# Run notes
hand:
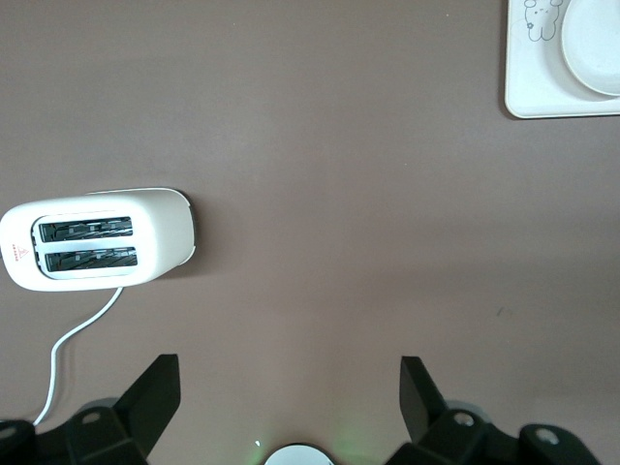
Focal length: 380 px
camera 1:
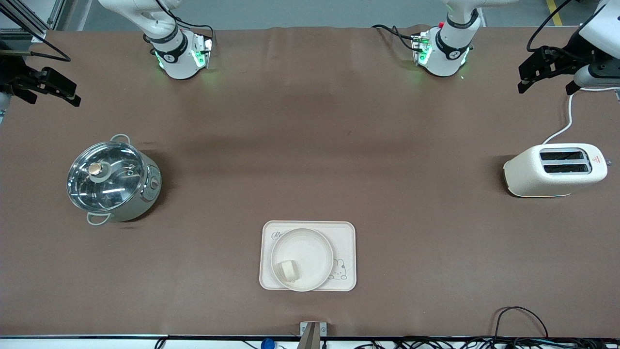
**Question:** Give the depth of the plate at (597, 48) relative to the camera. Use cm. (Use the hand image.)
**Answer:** It's roughly 60.2 centimeters from the lens.

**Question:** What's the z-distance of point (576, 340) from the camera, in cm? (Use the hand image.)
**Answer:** It's about 68.4 centimeters away.

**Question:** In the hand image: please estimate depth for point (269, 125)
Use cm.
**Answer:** Approximately 63.0 centimeters.

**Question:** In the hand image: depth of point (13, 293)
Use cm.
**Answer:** Roughly 68.3 centimeters.

